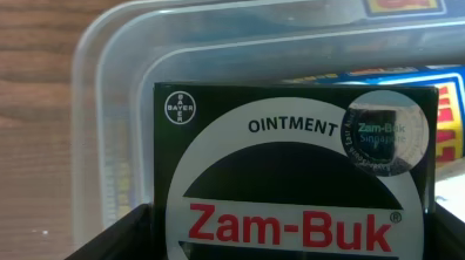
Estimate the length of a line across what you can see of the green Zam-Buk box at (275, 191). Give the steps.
Real span ≈ 5.8 cm
Endpoints: (155, 190), (432, 193)
Span in the image = √((432 - 155)² + (193 - 190)²) = 277 px
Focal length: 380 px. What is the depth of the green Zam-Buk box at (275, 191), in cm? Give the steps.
Depth = focal length × real span / span in the image = 380 × 5.8 / 277 = 8.0 cm
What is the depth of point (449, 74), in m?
0.183
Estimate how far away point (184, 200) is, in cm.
8.2
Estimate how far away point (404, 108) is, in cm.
7.9
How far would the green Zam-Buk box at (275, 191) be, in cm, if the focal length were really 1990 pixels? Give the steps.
Depth = focal length × real span / span in the image = 1990 × 5.8 / 277 = 41.7 cm
